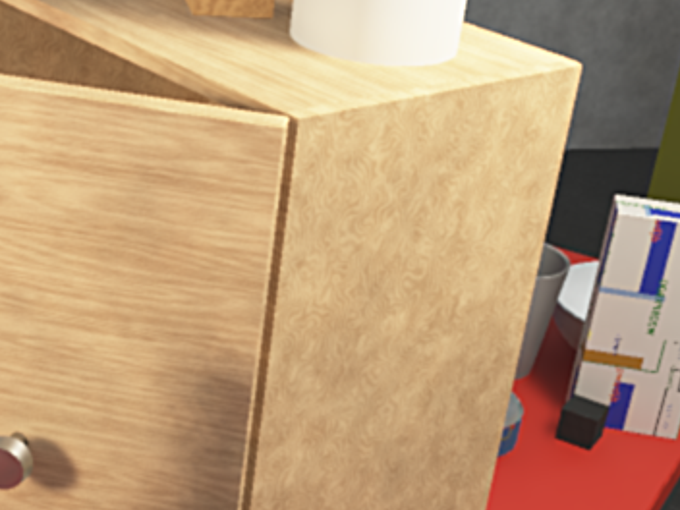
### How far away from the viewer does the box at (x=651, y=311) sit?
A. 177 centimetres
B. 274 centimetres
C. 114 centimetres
C

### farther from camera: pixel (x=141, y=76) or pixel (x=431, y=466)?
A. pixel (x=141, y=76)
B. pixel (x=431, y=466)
A

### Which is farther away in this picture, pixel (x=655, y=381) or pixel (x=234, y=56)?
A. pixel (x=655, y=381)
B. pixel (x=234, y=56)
A

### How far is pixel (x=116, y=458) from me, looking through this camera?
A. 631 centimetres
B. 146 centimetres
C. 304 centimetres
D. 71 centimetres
D

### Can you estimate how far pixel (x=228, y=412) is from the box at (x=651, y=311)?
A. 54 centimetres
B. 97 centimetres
A

